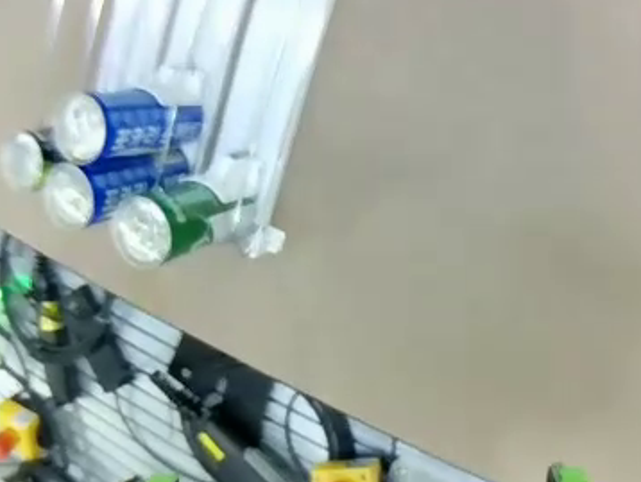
I'm curious how wide the green can is. In cm, please. A rough figure will do. Answer: 5 cm.
depth from camera for the green can
In cm, please. A rough figure will do. Answer: 43 cm.
